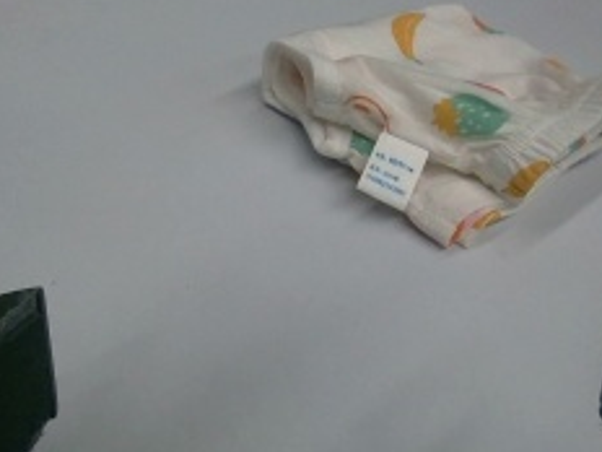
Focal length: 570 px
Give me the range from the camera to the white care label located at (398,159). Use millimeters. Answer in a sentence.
Looking through the camera, the white care label located at (398,159) is about 219 mm away.
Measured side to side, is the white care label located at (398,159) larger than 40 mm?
No.
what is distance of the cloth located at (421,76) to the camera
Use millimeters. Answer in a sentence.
From the viewpoint of this photo, the cloth located at (421,76) is 233 mm away.
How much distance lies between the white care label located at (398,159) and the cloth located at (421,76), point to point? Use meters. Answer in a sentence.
A string stretched from the white care label located at (398,159) to the cloth located at (421,76) would measure 0.04 m.
